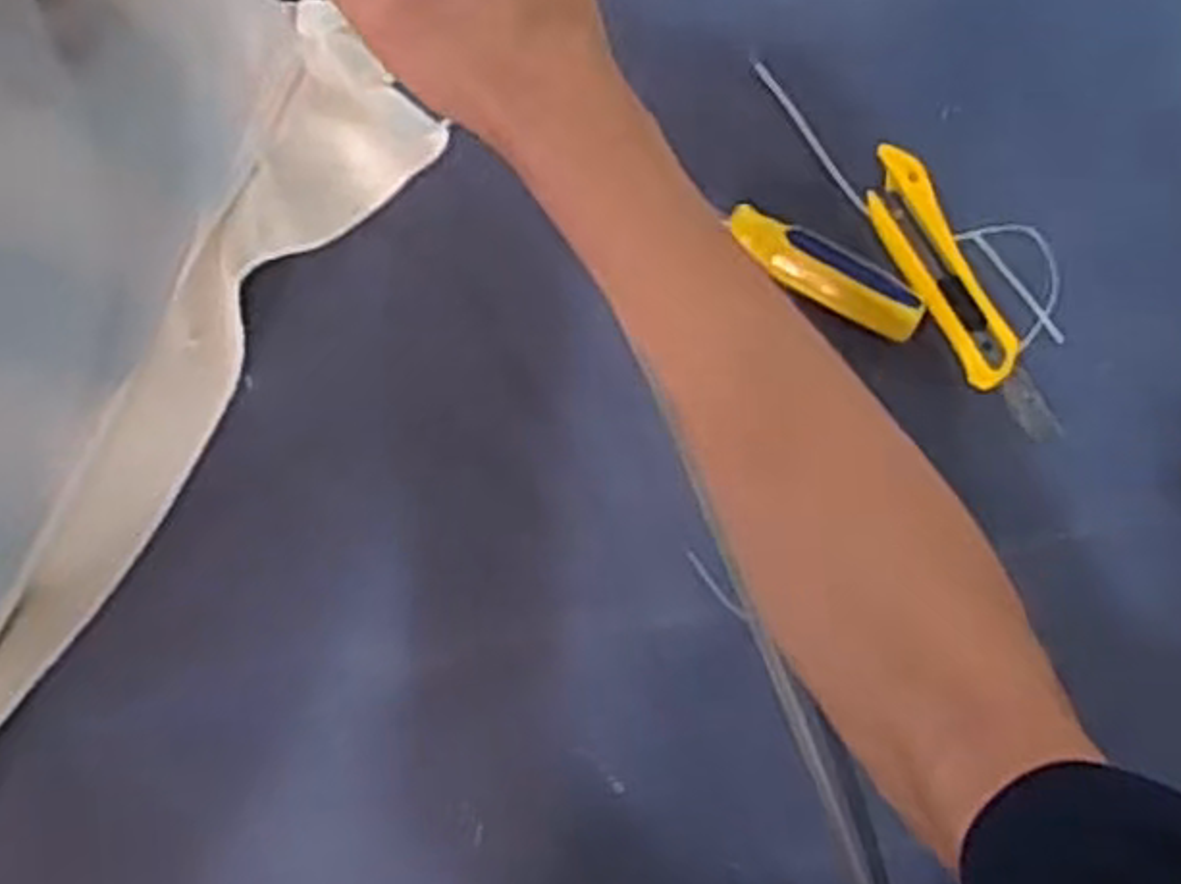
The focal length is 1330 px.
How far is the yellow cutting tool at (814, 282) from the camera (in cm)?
70.8
